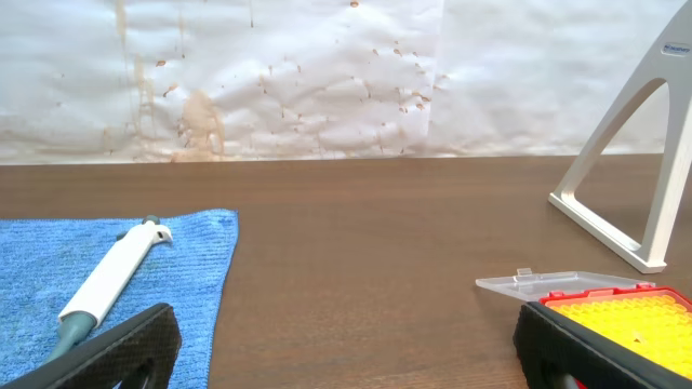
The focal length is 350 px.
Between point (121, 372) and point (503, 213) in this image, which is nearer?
point (121, 372)

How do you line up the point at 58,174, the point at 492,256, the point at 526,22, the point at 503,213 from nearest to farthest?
the point at 492,256, the point at 503,213, the point at 58,174, the point at 526,22

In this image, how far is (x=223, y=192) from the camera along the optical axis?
508 millimetres

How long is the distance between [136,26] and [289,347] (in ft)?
1.616

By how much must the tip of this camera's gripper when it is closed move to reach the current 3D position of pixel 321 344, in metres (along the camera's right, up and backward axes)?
(-0.014, -0.088, -0.196)

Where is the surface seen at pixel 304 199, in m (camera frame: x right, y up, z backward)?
(-0.048, -0.005, -0.503)

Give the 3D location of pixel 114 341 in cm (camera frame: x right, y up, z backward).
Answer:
(-4.9, -3.2, -7.6)

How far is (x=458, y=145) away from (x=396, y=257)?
1.142ft

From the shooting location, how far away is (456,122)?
63.8 cm

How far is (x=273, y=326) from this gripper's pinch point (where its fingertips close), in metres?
0.230

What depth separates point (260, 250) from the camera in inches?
15.66

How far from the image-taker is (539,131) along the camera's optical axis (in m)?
0.672

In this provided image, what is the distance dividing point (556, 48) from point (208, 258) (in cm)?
65.9

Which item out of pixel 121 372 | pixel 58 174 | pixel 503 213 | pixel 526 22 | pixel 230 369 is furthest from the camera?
pixel 526 22

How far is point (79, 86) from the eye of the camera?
52.1 cm

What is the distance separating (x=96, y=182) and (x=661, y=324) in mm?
656

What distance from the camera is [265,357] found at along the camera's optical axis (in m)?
0.279

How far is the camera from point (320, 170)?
59.1 centimetres

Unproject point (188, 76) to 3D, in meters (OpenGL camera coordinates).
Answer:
(-0.230, 0.184, -0.537)

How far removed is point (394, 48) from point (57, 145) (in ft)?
1.834

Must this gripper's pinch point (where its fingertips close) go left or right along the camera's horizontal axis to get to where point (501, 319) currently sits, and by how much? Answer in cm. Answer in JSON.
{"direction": "right", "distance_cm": 15.2}

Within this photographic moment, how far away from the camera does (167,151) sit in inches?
22.96

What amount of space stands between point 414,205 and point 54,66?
56.1 cm

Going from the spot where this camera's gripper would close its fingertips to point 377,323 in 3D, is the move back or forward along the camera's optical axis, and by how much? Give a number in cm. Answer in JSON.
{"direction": "forward", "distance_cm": 21.9}

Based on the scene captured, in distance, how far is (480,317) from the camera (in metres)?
0.328

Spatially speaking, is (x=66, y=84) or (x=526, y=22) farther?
(x=526, y=22)

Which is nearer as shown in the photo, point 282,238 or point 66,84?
point 282,238
